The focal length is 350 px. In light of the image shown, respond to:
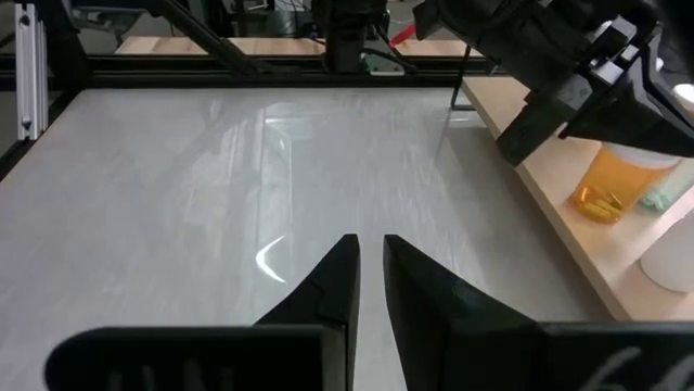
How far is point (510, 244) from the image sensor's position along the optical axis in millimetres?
313

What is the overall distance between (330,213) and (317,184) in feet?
0.136

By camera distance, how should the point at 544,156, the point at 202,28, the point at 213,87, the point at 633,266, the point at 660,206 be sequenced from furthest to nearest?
the point at 213,87, the point at 202,28, the point at 544,156, the point at 660,206, the point at 633,266

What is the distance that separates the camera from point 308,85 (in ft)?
1.618

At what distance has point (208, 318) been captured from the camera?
0.250 m

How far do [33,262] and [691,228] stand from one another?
18.26 inches

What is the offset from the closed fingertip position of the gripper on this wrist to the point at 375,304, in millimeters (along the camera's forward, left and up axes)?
(155, -13, -65)

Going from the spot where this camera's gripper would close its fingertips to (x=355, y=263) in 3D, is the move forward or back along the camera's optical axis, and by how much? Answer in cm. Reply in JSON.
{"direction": "back", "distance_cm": 2.5}

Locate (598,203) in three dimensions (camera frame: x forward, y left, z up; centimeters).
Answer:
(26.9, -19.6, -0.8)

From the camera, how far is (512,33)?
231 millimetres

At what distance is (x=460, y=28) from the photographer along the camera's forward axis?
0.256 metres

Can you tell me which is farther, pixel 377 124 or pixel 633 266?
pixel 377 124

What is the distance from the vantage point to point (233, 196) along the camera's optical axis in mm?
339

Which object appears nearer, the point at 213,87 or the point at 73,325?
the point at 73,325

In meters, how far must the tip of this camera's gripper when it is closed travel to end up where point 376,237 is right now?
0.204

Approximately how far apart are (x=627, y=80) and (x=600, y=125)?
0.102ft

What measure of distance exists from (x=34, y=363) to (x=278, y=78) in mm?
389

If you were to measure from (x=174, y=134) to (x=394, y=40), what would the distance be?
1.061 feet

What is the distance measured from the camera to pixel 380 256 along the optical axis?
0.972ft

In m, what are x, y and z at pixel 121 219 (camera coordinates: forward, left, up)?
(0.309, 0.197, -0.023)

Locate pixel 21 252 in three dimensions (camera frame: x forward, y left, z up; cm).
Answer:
(28.0, 26.0, -4.7)

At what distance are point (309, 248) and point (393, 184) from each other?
0.116 m

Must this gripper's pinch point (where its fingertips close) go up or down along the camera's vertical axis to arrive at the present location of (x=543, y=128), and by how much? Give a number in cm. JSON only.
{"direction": "up", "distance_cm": 5.5}

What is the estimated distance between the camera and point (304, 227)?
1.034 feet

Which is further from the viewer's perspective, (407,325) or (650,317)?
(650,317)

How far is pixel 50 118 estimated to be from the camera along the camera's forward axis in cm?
41.0

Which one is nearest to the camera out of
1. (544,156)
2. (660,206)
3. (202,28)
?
(660,206)
